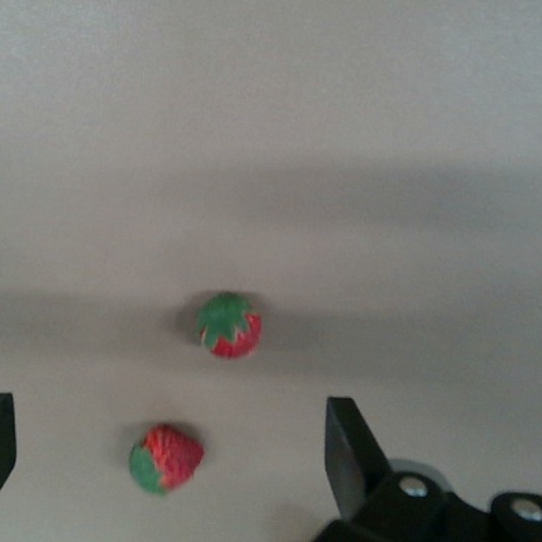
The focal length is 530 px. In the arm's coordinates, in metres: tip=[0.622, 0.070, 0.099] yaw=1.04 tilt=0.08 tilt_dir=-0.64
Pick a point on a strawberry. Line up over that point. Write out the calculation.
Strawberry: pixel (229, 323)
Where the gripper would land: (188, 295)
Gap right in the image ~ 0.020 m
Gap up in the image ~ -0.007 m
Image right, in the arm's axes = (cos(yaw), sin(yaw)) = (cos(1.04), sin(1.04)) = (0.506, 0.862)
Image up, in the arm's axes = (-sin(yaw), cos(yaw)) = (-0.862, 0.506)
Move = gap right * image right + gap up * image up = 0.020 * (0.506, 0.862) + (-0.007) * (-0.862, 0.506) = (0.016, 0.014) m
Goal = tip + move = (0.622, 0.070) + (0.016, 0.014) = (0.638, 0.084) m
Length of the move = sqrt(0.016**2 + 0.014**2) = 0.021 m
Lined up before the move (within 0.02 m)? 0.021 >= 0.02, so no
